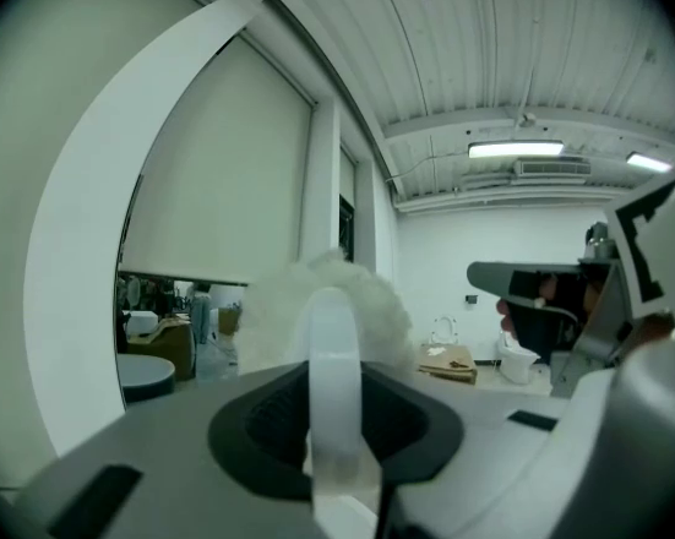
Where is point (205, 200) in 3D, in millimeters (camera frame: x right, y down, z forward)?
(-471, -249, 556)

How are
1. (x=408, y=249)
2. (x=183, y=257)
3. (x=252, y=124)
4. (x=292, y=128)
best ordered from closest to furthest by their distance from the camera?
1. (x=183, y=257)
2. (x=252, y=124)
3. (x=292, y=128)
4. (x=408, y=249)

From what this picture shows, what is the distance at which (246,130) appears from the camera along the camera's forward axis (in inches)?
27.59

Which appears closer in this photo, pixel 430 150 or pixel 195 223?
pixel 195 223

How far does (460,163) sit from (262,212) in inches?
107.81

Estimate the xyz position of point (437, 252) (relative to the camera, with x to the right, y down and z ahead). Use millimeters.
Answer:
(1593, -265, 2731)

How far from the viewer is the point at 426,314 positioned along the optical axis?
2666mm

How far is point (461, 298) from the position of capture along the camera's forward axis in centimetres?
248.6

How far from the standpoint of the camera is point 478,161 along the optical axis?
6.550ft

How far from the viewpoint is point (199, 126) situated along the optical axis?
1.640 feet

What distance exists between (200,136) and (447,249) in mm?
3124

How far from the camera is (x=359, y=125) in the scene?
61.72 inches

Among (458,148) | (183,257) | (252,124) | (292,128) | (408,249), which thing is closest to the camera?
(183,257)

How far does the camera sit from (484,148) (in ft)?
4.702

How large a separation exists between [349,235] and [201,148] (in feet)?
4.786

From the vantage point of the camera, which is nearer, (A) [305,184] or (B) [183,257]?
(B) [183,257]

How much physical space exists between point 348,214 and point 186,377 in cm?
254.8

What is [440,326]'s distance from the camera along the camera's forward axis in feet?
7.732

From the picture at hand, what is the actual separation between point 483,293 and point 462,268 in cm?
48.9

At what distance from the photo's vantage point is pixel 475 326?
91.50 inches

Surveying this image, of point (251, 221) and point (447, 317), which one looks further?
point (447, 317)

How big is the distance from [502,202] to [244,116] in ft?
11.290

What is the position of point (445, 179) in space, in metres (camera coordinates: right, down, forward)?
(1.700, -1.426, 2.528)
